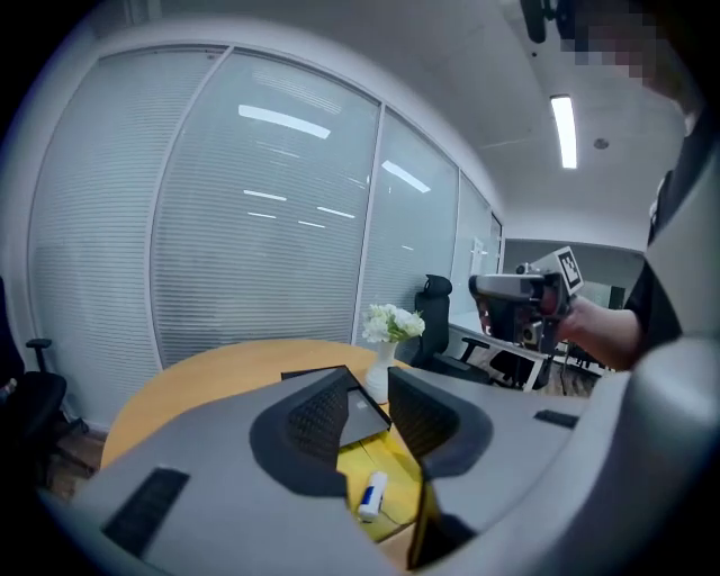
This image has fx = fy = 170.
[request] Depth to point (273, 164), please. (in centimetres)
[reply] Around 66.9 cm.
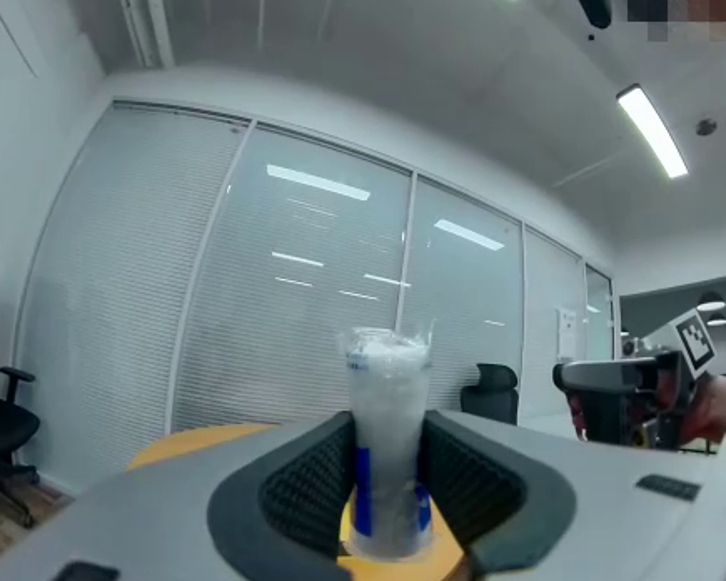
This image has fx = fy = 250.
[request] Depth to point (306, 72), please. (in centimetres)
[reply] Around 152.7 cm.
